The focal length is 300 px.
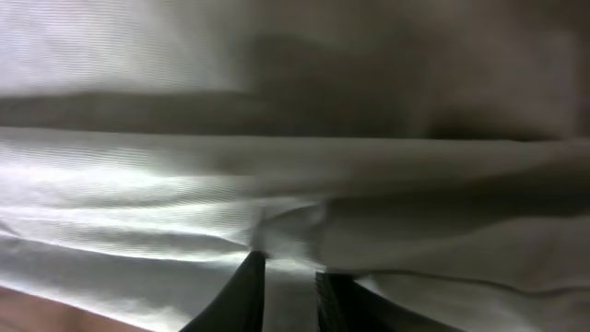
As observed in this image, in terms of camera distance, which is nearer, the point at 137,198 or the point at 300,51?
the point at 300,51

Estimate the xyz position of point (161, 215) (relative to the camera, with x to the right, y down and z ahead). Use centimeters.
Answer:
(-4.1, 1.6, 9.5)

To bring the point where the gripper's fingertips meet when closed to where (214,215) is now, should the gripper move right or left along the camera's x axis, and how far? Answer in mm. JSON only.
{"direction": "left", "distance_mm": 24}

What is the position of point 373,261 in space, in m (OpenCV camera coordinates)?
(0.024, 0.028, 0.087)

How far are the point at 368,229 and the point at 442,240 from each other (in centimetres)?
2.0

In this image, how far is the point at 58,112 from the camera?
85 millimetres

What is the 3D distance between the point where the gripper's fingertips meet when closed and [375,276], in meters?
0.026

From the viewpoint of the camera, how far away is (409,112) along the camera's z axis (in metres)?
0.072

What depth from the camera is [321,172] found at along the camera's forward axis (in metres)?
0.080

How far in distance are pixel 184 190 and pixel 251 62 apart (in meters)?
0.042

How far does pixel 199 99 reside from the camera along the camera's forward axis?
0.077 metres

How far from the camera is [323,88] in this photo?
73 mm

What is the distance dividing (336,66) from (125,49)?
0.053 meters

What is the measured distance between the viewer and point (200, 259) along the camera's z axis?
102 millimetres

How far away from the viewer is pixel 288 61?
0.071 meters

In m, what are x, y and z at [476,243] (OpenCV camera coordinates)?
(0.049, 0.021, 0.079)

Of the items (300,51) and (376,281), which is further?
(376,281)

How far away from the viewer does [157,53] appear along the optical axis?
0.074 m

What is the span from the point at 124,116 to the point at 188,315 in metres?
0.072

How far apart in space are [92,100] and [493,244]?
115mm

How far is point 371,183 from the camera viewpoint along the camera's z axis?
79mm

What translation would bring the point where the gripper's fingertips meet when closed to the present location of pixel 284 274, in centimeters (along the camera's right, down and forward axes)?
(-0.2, 0.1, 0.4)

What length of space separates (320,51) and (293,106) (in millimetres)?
15
